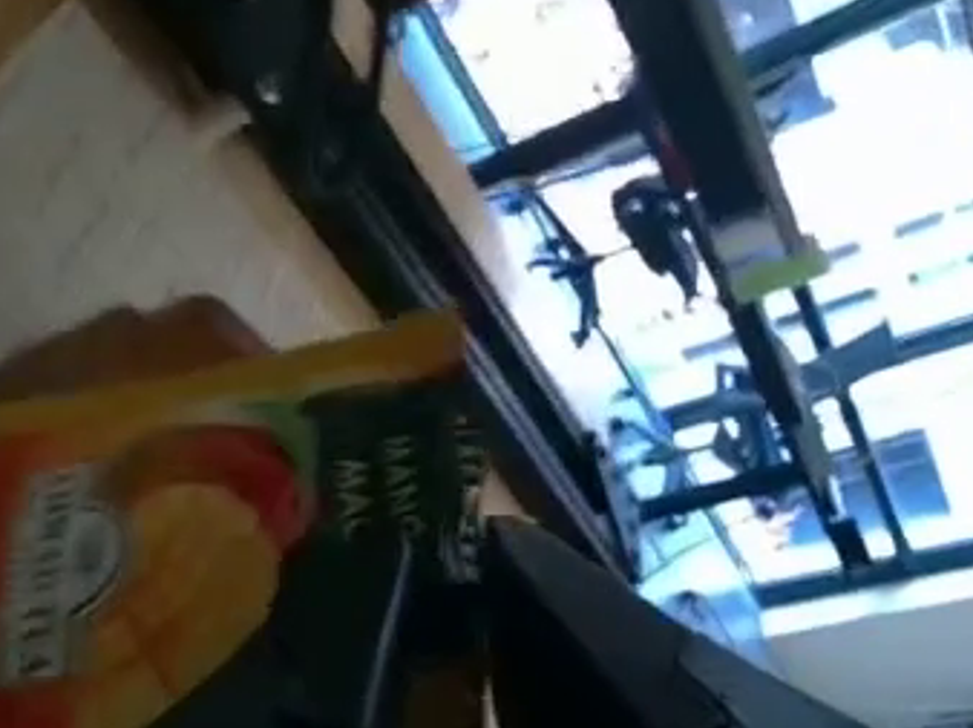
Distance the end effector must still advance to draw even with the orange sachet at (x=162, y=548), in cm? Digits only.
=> 1.2
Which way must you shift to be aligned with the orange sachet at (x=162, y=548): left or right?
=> left
